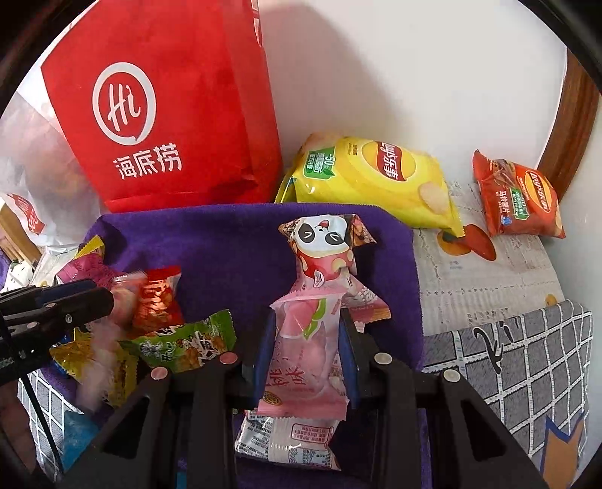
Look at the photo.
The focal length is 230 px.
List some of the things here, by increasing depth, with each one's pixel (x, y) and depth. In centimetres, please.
1. green snack packet: [184, 347], 11.3 cm
2. panda snack packet: [126, 290], 14.0 cm
3. red snack packet: [158, 308], 14.9 cm
4. purple towel: [236, 258], 19.7 cm
5. yellow chip bag: [410, 186], 20.4 cm

